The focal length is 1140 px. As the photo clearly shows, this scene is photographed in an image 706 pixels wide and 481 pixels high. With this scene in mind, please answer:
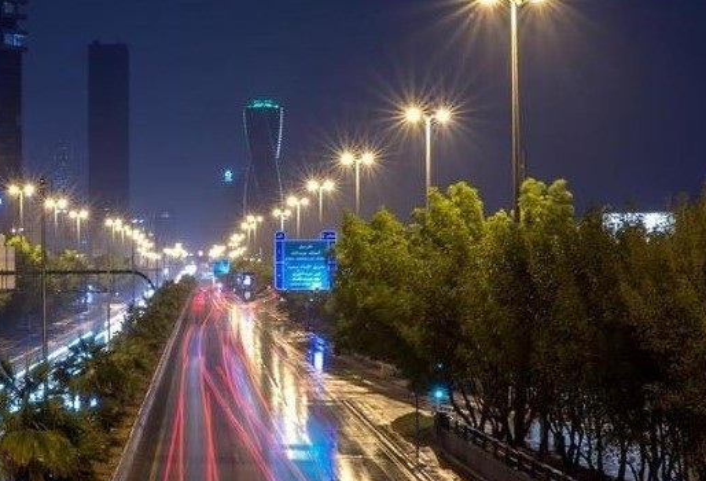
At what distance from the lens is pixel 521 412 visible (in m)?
30.9

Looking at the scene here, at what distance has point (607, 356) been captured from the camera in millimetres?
20722

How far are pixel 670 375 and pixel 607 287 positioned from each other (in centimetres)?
288

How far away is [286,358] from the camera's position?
2888 inches

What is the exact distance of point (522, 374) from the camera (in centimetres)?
2850

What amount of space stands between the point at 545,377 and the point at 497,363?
4.13 m

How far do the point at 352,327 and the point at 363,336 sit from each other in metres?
1.20

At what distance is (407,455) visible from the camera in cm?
3553

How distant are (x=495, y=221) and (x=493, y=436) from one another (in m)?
7.19

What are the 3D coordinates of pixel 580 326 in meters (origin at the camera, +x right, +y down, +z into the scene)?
(4.13, 1.58, 21.25)

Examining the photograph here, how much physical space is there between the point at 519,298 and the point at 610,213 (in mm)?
4107

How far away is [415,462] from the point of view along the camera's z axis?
3407 cm

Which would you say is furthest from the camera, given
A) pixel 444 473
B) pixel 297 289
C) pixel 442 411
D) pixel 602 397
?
pixel 297 289

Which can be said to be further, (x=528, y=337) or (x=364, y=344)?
(x=364, y=344)

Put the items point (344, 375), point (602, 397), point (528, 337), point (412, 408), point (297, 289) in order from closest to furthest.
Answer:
point (602, 397), point (528, 337), point (412, 408), point (344, 375), point (297, 289)

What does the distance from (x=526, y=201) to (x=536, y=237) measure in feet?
24.1

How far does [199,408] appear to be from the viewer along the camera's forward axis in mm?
46671

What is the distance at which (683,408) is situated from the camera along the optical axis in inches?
732

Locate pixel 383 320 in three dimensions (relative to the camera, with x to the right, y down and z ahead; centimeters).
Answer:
(110, 290, 4131)

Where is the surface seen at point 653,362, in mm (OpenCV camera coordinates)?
(5264, 2153, 20618)

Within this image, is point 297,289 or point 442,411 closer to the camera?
point 442,411

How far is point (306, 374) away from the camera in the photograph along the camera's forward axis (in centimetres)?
6265

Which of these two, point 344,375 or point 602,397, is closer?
point 602,397
